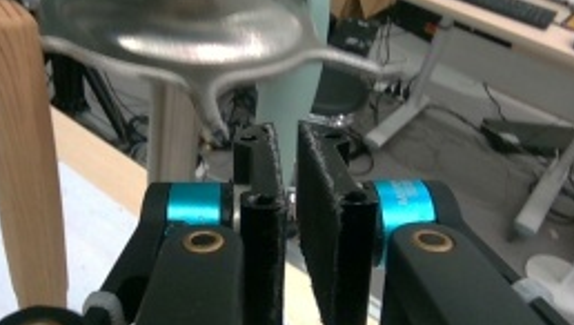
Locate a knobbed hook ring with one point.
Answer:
(194, 3)

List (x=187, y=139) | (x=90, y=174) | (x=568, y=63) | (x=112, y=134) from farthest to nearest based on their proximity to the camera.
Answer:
(x=112, y=134) > (x=568, y=63) > (x=90, y=174) > (x=187, y=139)

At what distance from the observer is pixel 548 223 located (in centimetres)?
176.1

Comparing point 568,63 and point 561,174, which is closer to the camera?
point 568,63

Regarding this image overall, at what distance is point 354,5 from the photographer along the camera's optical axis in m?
2.575

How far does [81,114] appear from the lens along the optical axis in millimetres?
1717

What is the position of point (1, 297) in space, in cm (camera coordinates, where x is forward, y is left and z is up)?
(46.7, 29.1, -13.7)

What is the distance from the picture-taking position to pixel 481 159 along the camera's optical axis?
2.011 meters

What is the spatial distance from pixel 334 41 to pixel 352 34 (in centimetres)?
9.3

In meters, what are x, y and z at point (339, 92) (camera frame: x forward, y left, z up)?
(1.363, -0.141, 0.196)

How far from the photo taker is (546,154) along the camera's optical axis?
81.19 inches

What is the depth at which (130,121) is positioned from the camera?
5.566 ft

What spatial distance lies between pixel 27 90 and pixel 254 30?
0.064 meters

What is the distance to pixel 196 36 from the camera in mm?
130

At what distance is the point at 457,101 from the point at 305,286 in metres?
1.988

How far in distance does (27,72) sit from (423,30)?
9.764ft

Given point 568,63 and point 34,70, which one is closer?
point 34,70

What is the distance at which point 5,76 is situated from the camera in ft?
0.368
